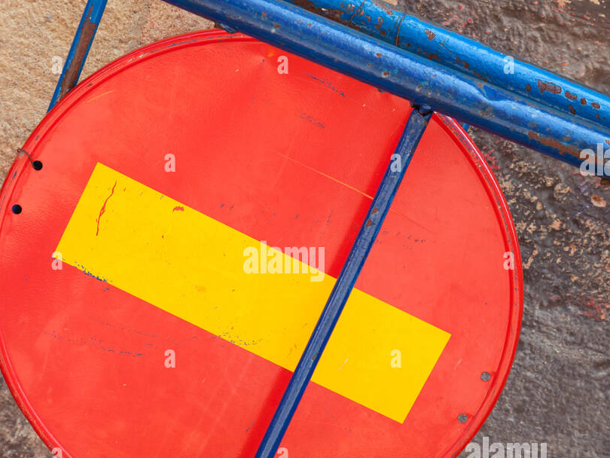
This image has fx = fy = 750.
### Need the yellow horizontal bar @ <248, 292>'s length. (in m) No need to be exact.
0.44

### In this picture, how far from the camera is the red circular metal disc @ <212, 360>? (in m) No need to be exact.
0.86

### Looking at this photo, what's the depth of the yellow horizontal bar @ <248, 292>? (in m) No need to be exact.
0.84

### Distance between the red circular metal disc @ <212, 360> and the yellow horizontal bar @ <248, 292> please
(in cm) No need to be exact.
9

